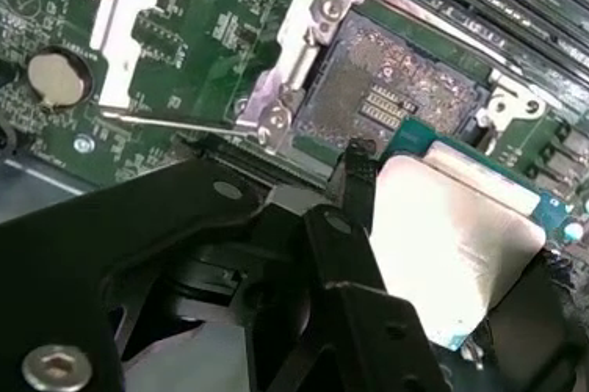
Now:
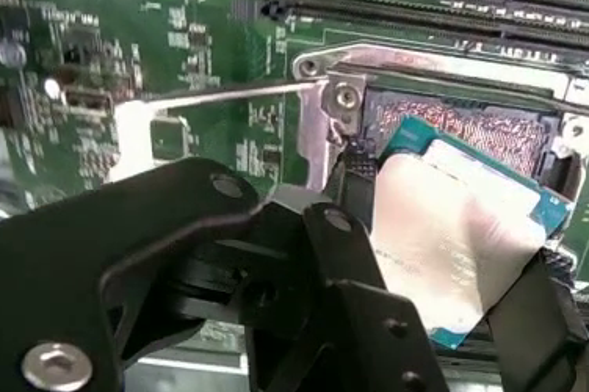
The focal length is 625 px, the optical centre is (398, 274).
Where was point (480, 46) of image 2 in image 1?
[450, 10]
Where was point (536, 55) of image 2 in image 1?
[490, 35]
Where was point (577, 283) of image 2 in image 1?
hidden
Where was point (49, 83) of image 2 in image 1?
out of view
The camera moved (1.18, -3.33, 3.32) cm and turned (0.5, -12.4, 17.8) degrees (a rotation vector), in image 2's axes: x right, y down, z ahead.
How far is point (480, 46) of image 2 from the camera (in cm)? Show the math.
Same point in image 1: (450, 10)
Lens distortion: small
Without the rotation = (450, 10) rotated by (-0.5, 12.4, -17.8) degrees = (502, -15)
Shift in y = -15 - 46 = -61 px
Pixels from centre = -15 - 274 = -289 px
Depth = (focal length · move down - pixels from centre · move ahead) / shift = (625 · (-3.33) - (-289) · 3.32) / (-61) = (-2081.25 - (-959.48)) / (-61) = -1121.77 / (-61) = 18.4 cm
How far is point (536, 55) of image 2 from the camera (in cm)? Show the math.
Same point in image 1: (490, 35)
Lens distortion: small
Without the rotation = (490, 35) rotated by (-0.5, 12.4, -17.8) degrees = (550, -8)
Shift in y = -8 - 55 = -63 px
Pixels from centre = -8 - 274 = -282 px
Depth = (focal length · move down - pixels from centre · move ahead) / shift = (625 · (-3.33) - (-282) · 3.32) / (-63) = (-2081.25 - (-936.24)) / (-63) = -1145.01 / (-63) = 18.2 cm
